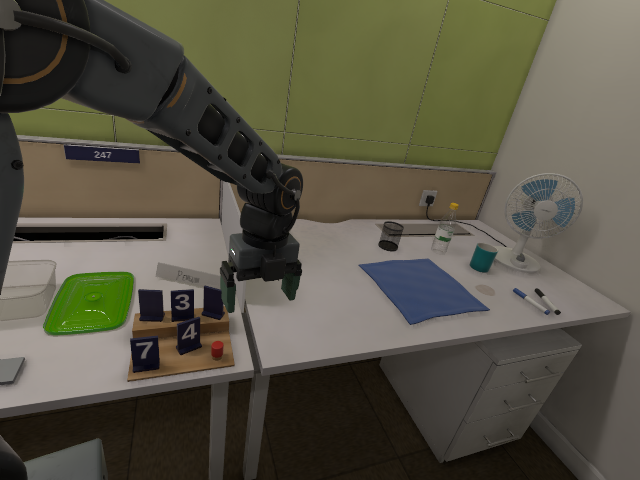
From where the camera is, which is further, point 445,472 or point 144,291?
point 445,472

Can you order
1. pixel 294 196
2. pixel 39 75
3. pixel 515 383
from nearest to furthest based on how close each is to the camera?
pixel 39 75 → pixel 294 196 → pixel 515 383

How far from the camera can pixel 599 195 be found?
4.559 feet

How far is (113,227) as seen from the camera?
1.243 meters

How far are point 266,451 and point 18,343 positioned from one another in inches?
38.40

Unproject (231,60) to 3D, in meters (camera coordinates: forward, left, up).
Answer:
(1.226, 0.311, 0.632)

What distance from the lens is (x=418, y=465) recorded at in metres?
1.413

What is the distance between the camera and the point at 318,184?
152.7cm

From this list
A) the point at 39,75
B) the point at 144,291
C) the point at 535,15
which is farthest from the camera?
the point at 535,15

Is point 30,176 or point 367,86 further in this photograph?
point 367,86

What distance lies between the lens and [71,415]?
4.491 ft

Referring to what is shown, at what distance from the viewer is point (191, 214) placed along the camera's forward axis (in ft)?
4.598

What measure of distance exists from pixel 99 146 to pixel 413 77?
48.84 inches

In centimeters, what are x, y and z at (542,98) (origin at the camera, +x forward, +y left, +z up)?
(160.1, -102.2, 65.0)

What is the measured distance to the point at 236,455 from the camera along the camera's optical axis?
1.334m

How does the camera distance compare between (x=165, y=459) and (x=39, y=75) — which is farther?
(x=165, y=459)

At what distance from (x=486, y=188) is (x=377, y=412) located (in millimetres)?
1270

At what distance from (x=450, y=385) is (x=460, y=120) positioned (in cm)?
118.7

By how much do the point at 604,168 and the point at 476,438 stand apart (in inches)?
46.53

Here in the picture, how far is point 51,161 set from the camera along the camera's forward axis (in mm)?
1158

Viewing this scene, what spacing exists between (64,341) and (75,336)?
22 millimetres

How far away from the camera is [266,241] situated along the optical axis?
1.627ft

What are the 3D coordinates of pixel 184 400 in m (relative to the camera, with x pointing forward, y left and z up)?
(1.503, 0.584, -0.692)
